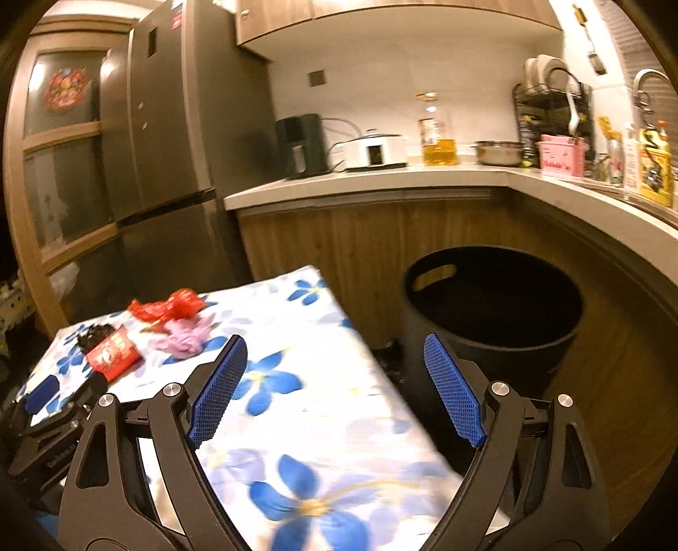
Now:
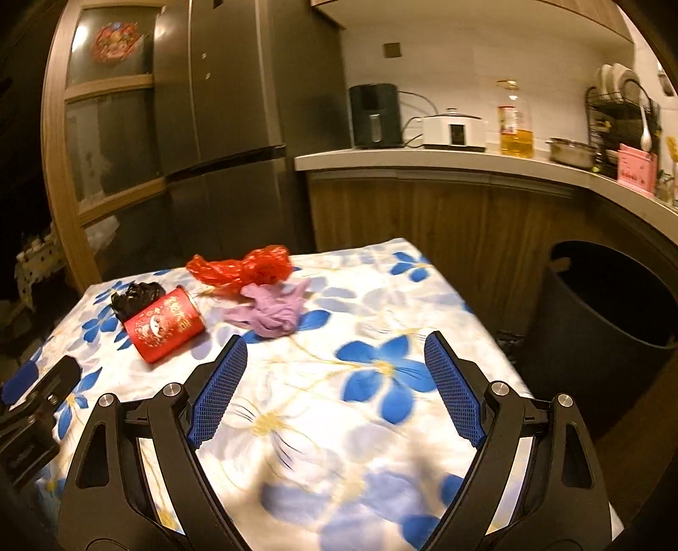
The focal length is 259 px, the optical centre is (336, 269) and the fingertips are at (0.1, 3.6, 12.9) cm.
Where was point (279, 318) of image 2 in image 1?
[186, 344]
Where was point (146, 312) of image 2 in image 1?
[100, 345]
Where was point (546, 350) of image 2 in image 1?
[406, 363]
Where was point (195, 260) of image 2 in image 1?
[133, 304]
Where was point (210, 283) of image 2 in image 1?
[147, 321]
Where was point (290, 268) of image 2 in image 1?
[201, 304]
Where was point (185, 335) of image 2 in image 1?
[127, 361]
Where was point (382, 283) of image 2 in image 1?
[278, 309]
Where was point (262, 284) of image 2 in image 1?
[179, 319]
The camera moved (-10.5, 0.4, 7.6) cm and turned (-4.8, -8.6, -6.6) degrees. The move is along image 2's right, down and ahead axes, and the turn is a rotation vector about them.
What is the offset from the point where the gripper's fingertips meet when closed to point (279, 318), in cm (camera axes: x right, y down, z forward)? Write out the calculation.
Same point in image 1: (186, 344)
Lens distortion: too large to triangulate
Depth: about 24.6 cm
Right of the camera: about -5.5 cm
Down from the camera: about 4.8 cm
From the fingertips = (right, down, depth) - fingertips = (-5.5, 4.8, 24.6) - (0.1, 3.6, 12.9) = (-5.6, 1.2, 11.7) cm
Would closing now pinch that exact spot? no
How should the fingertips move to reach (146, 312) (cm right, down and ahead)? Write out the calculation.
Same point in image 1: (100, 345)
Lens distortion: too large to triangulate
Depth: about 21.8 cm
Right of the camera: about -20.2 cm
Down from the camera: about 4.5 cm
From the fingertips = (right, down, depth) - fingertips = (-20.2, 4.5, 21.8) - (0.1, 3.6, 12.9) = (-20.3, 0.9, 8.9) cm
Would closing now pinch that exact spot? no
